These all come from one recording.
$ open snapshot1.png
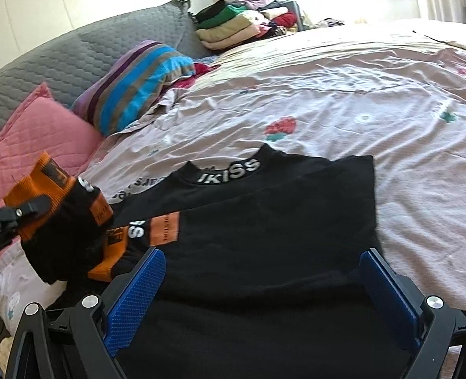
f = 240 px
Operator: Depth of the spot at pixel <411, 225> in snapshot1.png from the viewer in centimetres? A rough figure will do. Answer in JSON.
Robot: {"answer_cm": 17}
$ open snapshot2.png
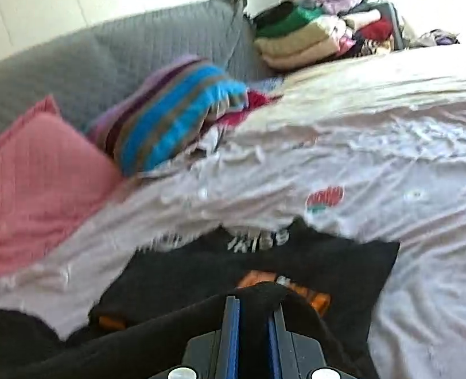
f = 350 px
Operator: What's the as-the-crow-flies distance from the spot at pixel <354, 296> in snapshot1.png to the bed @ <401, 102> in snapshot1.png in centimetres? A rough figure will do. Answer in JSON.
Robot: {"answer_cm": 35}
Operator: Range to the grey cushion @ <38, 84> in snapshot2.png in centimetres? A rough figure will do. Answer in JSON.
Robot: {"answer_cm": 106}
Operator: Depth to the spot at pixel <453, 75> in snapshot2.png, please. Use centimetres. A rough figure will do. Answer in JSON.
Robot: {"answer_cm": 90}
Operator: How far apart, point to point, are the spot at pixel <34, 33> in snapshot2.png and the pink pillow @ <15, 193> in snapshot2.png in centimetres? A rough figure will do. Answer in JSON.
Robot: {"answer_cm": 80}
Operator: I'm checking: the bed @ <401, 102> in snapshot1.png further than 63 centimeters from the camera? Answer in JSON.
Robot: {"answer": false}
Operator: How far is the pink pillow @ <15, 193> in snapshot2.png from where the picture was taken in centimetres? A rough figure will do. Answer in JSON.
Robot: {"answer_cm": 86}
